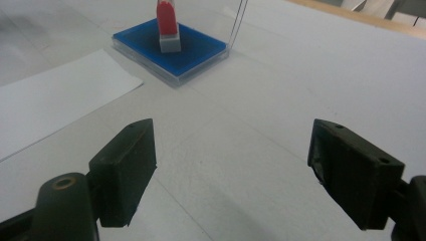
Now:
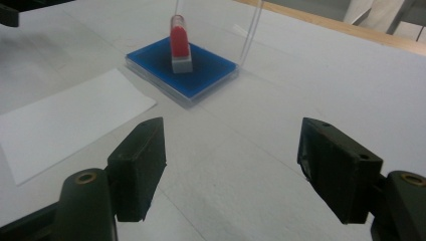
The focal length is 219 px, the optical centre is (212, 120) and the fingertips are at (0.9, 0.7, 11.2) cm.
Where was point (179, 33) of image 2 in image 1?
[165, 9]
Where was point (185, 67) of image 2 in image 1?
[173, 46]
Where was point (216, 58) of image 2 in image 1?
[205, 38]
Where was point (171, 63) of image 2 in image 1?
[159, 43]
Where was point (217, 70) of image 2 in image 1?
[206, 50]
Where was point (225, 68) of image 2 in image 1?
[215, 48]
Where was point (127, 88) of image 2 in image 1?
[113, 69]
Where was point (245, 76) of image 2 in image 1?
[236, 57]
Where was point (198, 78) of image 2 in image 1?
[186, 58]
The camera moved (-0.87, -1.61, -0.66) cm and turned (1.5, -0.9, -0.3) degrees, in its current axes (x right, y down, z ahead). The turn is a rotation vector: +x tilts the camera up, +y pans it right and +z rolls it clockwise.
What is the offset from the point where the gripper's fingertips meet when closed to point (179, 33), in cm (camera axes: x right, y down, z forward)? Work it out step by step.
Same point in image 1: (165, 9)
Lens distortion: small
With the camera's turn undone = (165, 9) rotated by (-1.5, 0.9, 0.3) degrees = (170, 16)
Parallax in y = 16 - 33 = -17 px
Pixels from centre = 16 - 120 = -104 px
Depth = (focal length * move down - pixels from centre * move ahead) / parallax = (219 * (-1.61) - (-104) * (-0.66)) / (-17) = (-352.59 - 68.64) / (-17) = -421.23 / (-17) = 24.8 cm
Right of the camera = (x - centre x) * depth / focal length = (179 - 212) * 24.8 / 219 = -3.7 cm
Down from the camera = (y - centre y) * depth / focal length = (33 - 120) * 24.8 / 219 = -9.9 cm
From the fingertips = (right, down, depth) - fingertips = (-3.7, -9.9, 24.8) - (0.9, 0.7, 11.2) = (-4.6, -10.6, 13.6) cm
Between the fingers? no
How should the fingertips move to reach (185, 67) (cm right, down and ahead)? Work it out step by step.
Same point in image 1: (173, 46)
Lens distortion: small
With the camera's turn undone = (173, 46) rotated by (-1.5, 0.9, 0.3) degrees = (177, 52)
Parallax in y = 52 - 67 = -15 px
Pixels from centre = 52 - 120 = -68 px
Depth = (focal length * move down - pixels from centre * move ahead) / parallax = (219 * (-1.61) - (-68) * (-0.66)) / (-15) = (-352.59 - 44.88) / (-15) = -397.47 / (-15) = 26.5 cm
Right of the camera = (x - centre x) * depth / focal length = (185 - 212) * 26.5 / 219 = -3.3 cm
Down from the camera = (y - centre y) * depth / focal length = (67 - 120) * 26.5 / 219 = -6.4 cm
From the fingertips = (right, down, depth) - fingertips = (-3.3, -6.4, 26.5) - (0.9, 0.7, 11.2) = (-4.2, -7.1, 15.3) cm
Between the fingers? no
